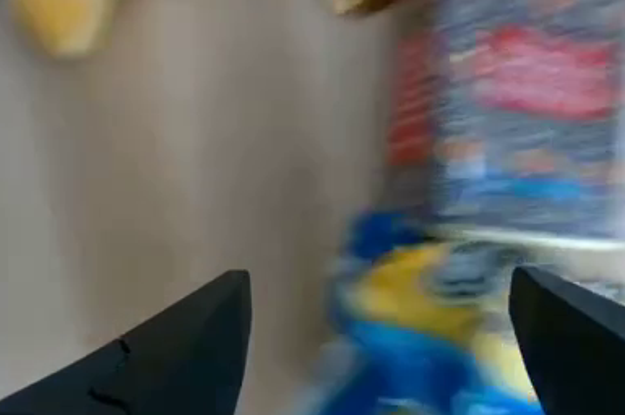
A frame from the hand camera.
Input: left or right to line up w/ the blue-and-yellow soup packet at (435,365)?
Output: Right.
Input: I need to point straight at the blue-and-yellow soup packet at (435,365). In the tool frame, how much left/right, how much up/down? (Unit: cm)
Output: Right by 1.2 centimeters, down by 2.7 centimeters.
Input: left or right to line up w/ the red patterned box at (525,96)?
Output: Right.
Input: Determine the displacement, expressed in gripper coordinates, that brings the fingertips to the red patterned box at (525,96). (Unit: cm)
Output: Right by 3.8 centimeters, up by 3.4 centimeters, forward by 4.7 centimeters.
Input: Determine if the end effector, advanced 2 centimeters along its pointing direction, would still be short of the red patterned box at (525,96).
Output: Yes.
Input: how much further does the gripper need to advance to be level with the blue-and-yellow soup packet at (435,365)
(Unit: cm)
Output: 1.3 centimeters.
